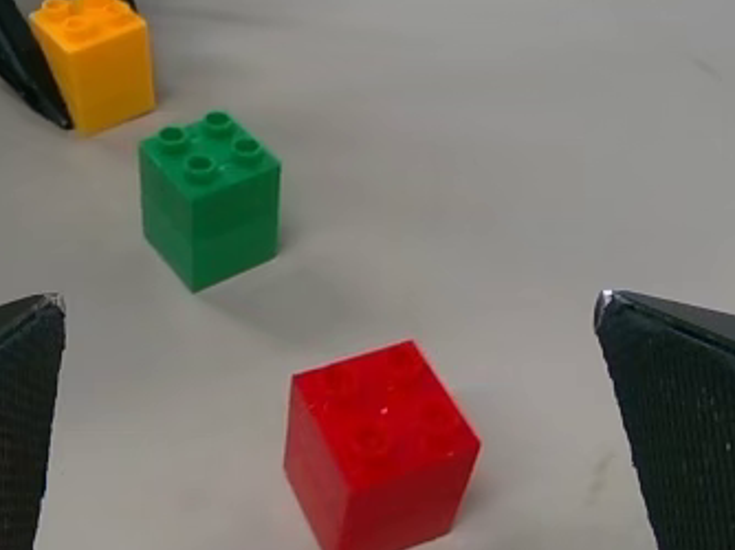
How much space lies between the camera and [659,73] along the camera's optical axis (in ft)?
1.246

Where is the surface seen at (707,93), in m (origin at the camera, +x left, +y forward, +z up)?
(-0.137, 0.373, 0.075)

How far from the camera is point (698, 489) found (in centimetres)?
8.7

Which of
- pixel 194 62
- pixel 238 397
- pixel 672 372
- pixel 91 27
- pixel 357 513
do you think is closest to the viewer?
pixel 672 372

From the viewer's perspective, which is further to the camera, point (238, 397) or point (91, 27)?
point (91, 27)

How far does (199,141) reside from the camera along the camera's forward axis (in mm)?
249

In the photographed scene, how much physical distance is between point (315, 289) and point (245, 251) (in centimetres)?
2.4

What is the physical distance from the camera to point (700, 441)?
0.086m

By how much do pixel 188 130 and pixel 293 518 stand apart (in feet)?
0.372

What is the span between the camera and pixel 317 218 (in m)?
0.286

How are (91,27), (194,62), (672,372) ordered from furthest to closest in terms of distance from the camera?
(194,62), (91,27), (672,372)

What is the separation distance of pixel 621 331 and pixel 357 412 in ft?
0.316

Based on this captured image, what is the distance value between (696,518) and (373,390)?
0.360 feet

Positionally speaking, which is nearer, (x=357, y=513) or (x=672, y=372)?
(x=672, y=372)

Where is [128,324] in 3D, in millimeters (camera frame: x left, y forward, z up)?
(67, 244, -14)

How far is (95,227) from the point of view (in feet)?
0.886

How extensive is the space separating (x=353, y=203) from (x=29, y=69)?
0.123 metres

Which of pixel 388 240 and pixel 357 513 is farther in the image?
pixel 388 240

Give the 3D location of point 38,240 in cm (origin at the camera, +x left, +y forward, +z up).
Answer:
(10.2, 26.2, 1.1)

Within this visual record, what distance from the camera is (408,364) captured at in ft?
0.650

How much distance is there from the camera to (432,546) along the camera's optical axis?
20.8cm

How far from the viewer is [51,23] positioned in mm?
285
